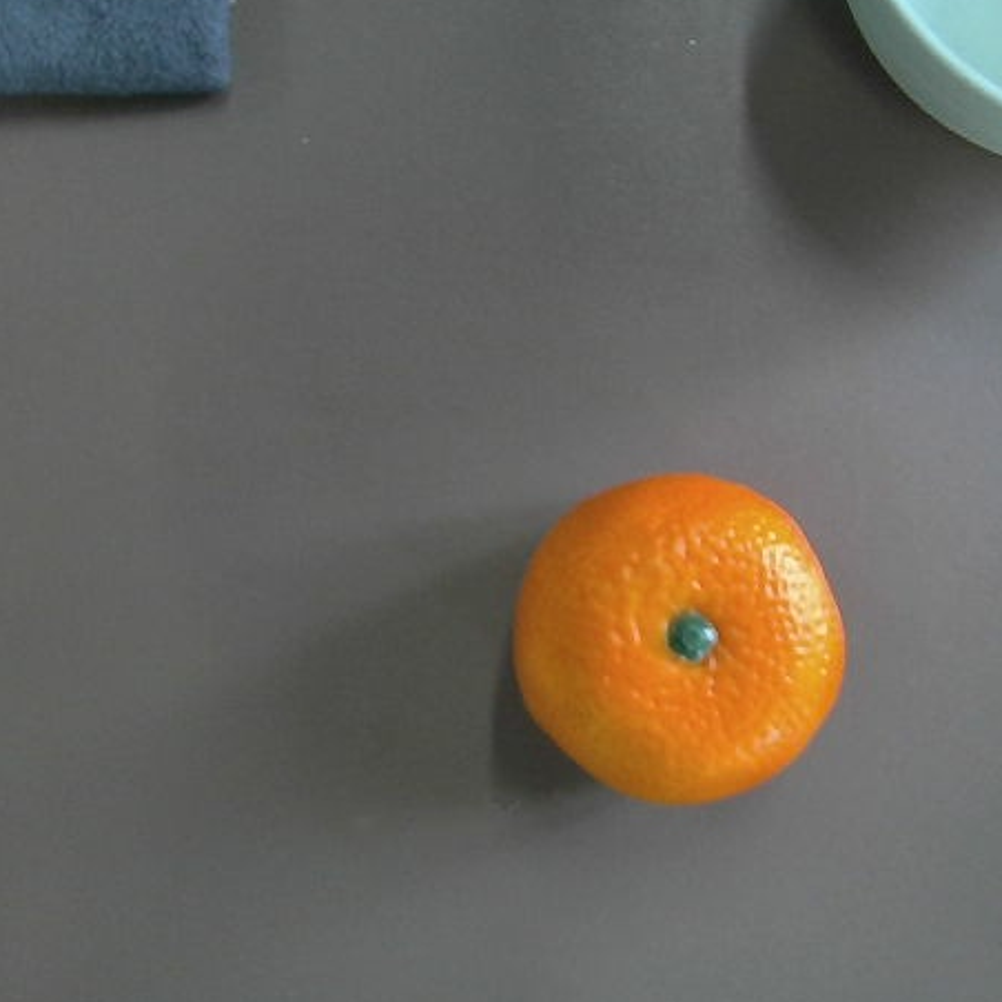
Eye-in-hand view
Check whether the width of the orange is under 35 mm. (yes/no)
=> No
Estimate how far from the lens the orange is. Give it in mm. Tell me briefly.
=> Maybe 199 mm.
